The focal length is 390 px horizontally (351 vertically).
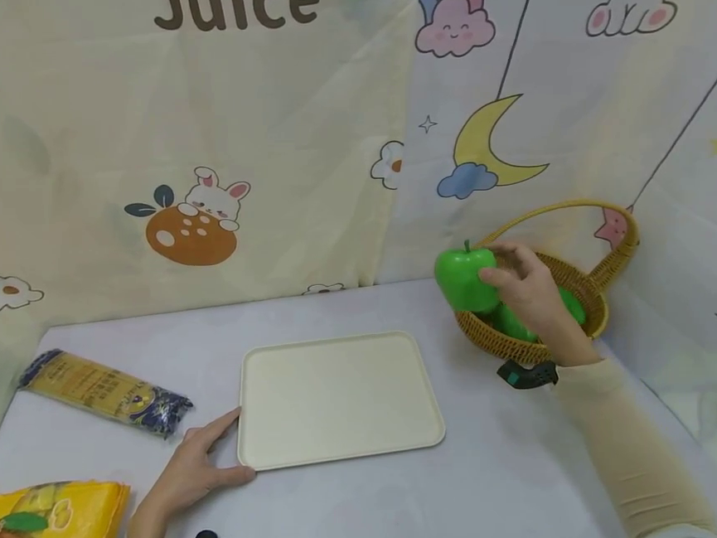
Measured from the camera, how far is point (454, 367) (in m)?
0.661

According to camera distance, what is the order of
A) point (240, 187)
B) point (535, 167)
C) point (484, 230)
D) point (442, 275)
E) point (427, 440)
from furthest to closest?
point (484, 230) → point (535, 167) → point (427, 440) → point (240, 187) → point (442, 275)

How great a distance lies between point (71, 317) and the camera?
688mm

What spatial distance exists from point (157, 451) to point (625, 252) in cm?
78.3

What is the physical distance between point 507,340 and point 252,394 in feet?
1.372

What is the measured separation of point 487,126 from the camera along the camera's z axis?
0.576 metres

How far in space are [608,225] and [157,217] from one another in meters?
0.730

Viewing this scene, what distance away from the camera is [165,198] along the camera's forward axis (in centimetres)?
52.9

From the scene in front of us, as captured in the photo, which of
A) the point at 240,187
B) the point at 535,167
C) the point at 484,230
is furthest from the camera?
the point at 484,230

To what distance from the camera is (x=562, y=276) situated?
76.4 cm

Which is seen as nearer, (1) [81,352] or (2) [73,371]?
(2) [73,371]

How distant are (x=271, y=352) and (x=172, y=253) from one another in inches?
9.76

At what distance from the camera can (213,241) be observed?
0.587 metres

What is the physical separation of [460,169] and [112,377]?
66.5cm

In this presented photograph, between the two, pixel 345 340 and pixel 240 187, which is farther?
pixel 345 340

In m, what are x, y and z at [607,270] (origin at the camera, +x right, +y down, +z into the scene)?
(0.420, 0.002, 0.670)

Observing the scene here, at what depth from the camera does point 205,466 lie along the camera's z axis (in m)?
0.486

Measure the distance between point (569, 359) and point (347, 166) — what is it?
0.391 m

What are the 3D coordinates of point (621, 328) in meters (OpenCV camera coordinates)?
(0.435, 0.109, 0.659)

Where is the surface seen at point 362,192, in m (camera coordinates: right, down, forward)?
(0.006, -0.132, 0.598)

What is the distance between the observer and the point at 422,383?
635 millimetres

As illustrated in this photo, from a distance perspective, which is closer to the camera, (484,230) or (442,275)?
(442,275)

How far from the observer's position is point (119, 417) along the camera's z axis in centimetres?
56.3
